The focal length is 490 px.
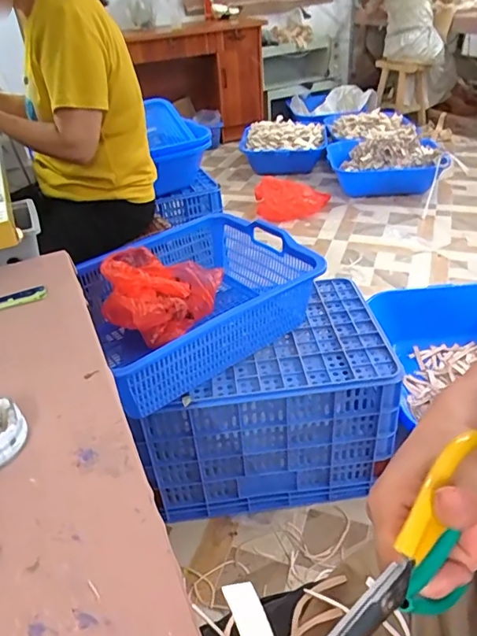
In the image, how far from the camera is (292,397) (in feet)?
3.15

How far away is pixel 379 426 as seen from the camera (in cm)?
103.6

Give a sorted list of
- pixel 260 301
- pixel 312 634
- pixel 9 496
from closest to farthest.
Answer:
pixel 312 634 → pixel 9 496 → pixel 260 301

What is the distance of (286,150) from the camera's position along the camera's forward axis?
2.71 metres

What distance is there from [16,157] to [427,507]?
8.333 ft

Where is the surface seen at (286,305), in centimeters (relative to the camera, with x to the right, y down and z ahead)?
(9.8, -2.7, 100.5)

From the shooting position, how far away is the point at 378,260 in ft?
6.56

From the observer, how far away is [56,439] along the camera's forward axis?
0.45 m

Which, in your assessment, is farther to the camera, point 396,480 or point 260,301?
point 260,301

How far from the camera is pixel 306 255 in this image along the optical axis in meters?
1.02

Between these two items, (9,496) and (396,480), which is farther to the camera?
(9,496)

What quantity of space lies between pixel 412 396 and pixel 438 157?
4.862ft

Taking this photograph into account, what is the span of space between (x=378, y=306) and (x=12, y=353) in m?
1.14

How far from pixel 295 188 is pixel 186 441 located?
5.885 ft

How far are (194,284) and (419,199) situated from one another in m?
1.76

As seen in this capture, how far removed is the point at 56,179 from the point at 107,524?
2.978 feet

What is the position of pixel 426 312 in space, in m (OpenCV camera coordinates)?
(0.578, -0.016, 1.497)

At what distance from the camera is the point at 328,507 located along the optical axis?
3.739 feet

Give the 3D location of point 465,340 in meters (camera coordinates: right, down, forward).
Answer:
(0.696, 0.069, 1.491)

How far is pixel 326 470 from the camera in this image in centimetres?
110.6

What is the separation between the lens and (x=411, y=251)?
205.9cm

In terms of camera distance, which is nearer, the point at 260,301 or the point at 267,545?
the point at 260,301

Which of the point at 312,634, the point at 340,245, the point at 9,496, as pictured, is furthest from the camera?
the point at 340,245
